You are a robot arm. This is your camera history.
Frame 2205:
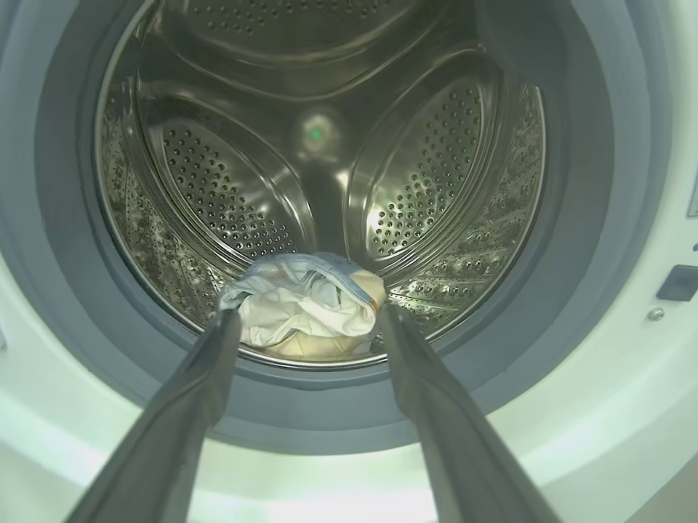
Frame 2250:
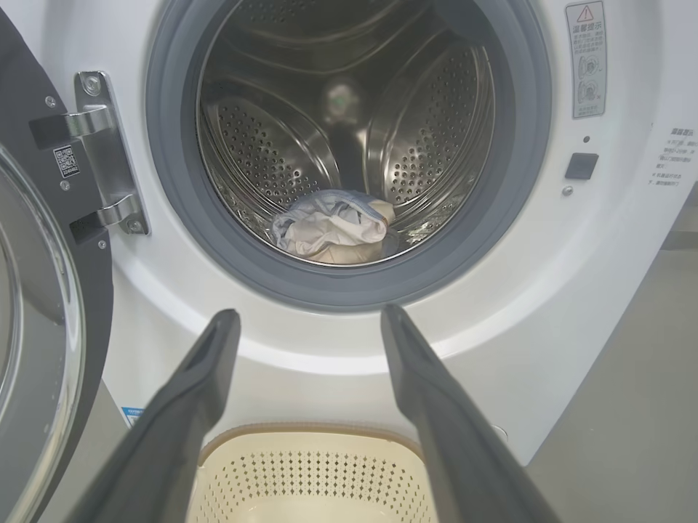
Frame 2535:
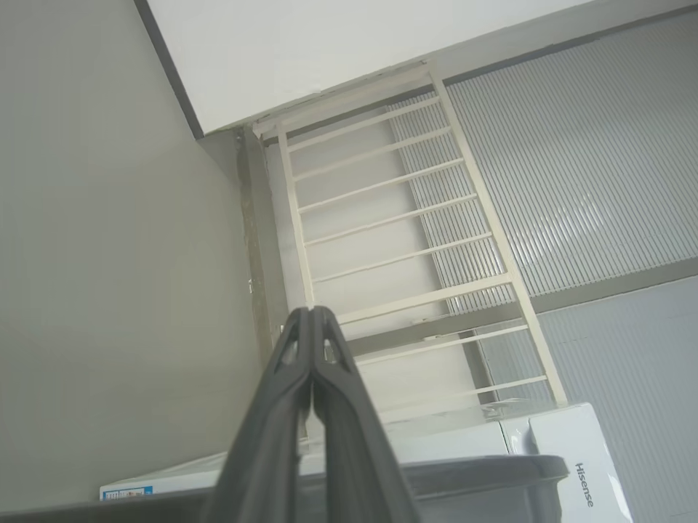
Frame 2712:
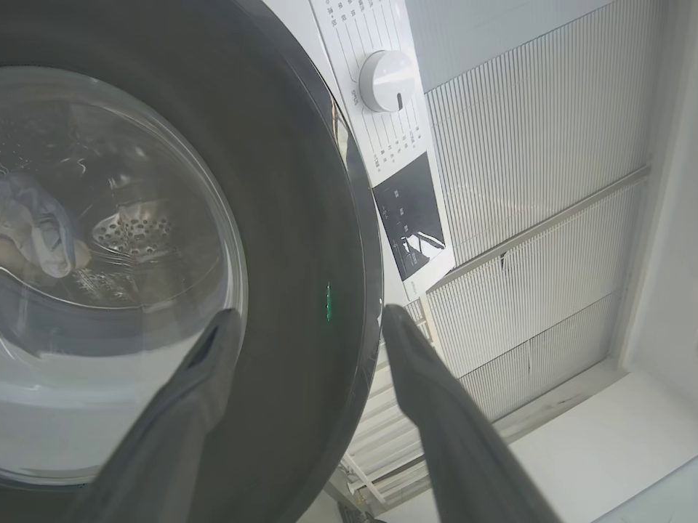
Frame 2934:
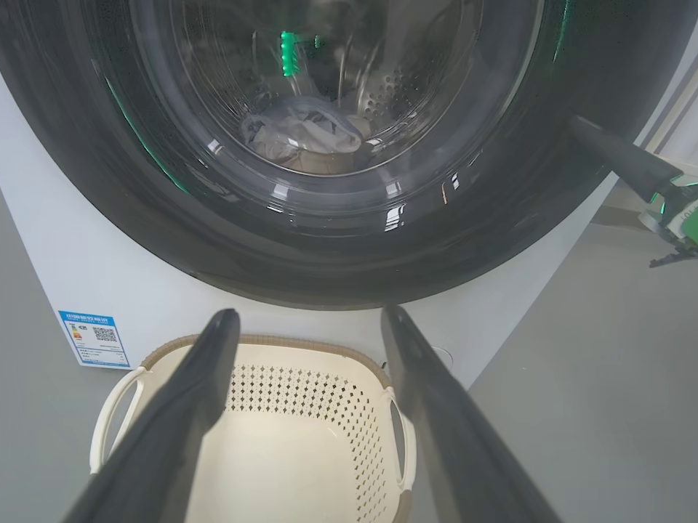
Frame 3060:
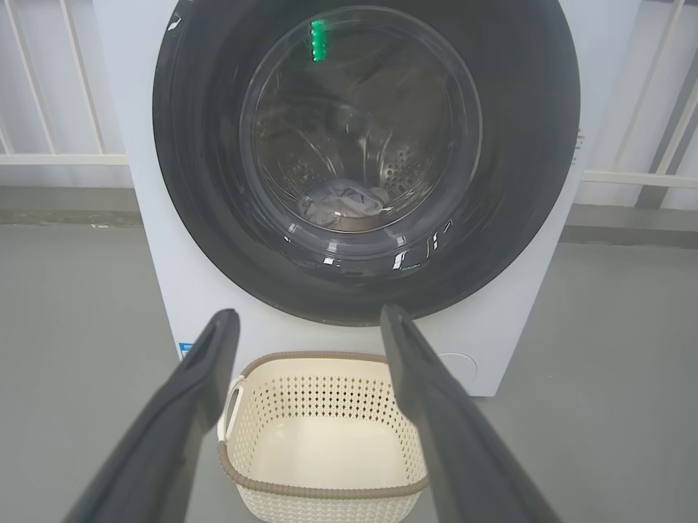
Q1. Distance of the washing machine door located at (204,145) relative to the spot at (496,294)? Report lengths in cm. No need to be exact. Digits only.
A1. 45

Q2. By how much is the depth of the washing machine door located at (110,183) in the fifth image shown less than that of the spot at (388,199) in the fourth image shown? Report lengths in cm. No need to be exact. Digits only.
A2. 13

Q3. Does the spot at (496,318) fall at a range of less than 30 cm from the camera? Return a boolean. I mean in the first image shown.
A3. true

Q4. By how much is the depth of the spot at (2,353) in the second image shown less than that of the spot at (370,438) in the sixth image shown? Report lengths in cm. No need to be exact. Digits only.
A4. 40

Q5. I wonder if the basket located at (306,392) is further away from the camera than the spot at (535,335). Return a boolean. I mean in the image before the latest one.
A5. false

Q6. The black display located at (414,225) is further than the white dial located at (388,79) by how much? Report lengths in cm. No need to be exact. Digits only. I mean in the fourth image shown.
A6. 13

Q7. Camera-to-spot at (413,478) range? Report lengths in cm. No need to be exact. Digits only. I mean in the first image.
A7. 27

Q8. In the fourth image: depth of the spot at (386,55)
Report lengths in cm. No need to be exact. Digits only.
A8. 31

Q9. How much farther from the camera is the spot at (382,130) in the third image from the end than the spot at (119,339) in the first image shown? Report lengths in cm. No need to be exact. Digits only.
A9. 15

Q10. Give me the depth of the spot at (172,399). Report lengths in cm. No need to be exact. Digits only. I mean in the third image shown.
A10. 78

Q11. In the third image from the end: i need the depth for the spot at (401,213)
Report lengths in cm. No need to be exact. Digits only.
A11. 42

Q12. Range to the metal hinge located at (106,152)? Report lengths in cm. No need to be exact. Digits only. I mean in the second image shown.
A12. 26

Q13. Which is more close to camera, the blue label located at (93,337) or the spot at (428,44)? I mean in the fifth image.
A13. spot at (428,44)

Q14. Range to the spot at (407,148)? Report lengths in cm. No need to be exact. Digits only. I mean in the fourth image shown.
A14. 38

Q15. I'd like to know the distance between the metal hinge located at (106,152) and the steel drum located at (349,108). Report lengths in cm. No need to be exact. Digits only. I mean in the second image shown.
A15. 41

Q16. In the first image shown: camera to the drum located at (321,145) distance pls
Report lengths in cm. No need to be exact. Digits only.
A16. 47

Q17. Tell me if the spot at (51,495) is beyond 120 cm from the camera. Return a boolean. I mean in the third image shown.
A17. false

